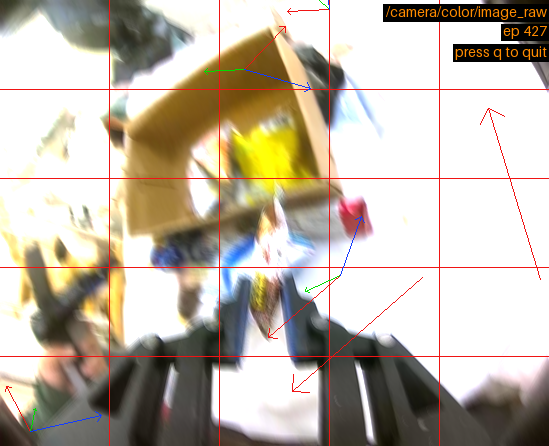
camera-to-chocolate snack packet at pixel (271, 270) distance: 113 millimetres
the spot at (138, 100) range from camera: 490 millimetres
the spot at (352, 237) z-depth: 196 millimetres
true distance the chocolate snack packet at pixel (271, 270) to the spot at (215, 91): 260 millimetres
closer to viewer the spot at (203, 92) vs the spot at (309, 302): the spot at (309, 302)
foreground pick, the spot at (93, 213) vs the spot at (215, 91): the spot at (215, 91)
